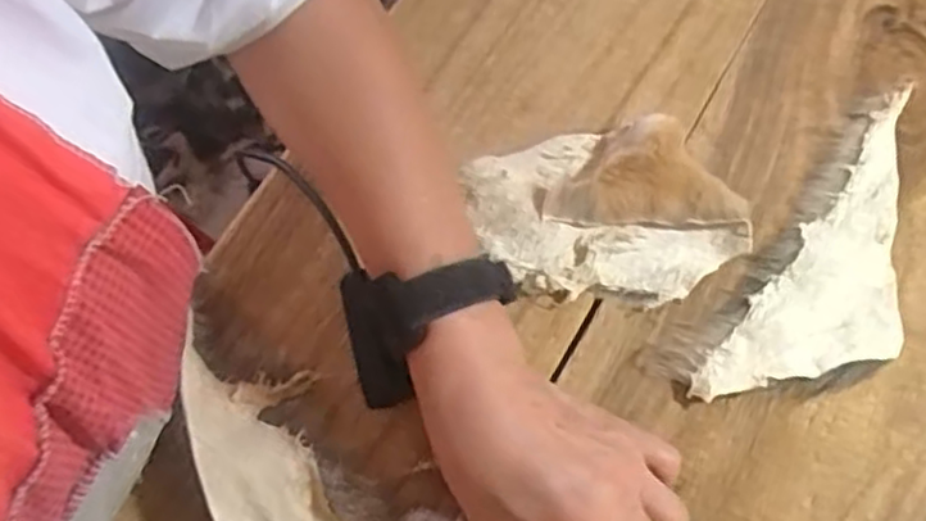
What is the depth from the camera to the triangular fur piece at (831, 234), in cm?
47.0
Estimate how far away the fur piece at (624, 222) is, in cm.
47.4
